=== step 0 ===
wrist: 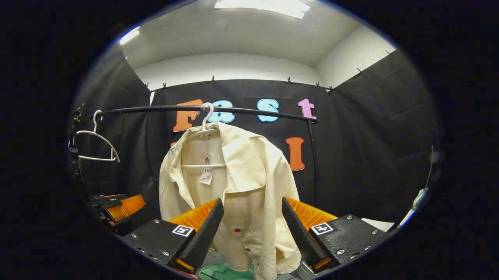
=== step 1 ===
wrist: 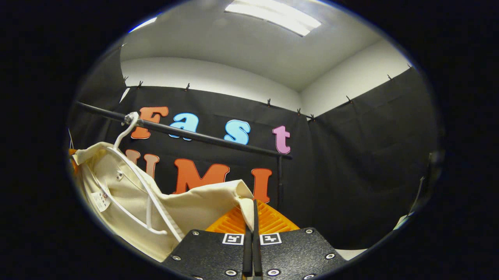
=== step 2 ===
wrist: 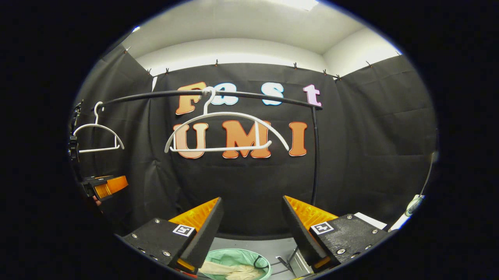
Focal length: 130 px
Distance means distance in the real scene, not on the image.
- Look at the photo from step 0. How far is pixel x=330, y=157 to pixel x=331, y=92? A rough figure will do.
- 101 cm.
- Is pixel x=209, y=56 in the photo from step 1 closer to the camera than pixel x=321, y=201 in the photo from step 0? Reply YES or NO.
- NO.
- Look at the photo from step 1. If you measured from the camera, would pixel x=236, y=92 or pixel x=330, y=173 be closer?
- Pixel x=330, y=173.
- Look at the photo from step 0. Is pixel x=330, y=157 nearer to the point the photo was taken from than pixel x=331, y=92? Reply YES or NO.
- YES.
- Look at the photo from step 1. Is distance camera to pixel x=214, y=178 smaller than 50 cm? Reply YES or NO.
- NO.
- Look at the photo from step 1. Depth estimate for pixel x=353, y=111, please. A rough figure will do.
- 93 cm.
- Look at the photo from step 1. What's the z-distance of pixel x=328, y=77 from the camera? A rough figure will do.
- 157 cm.
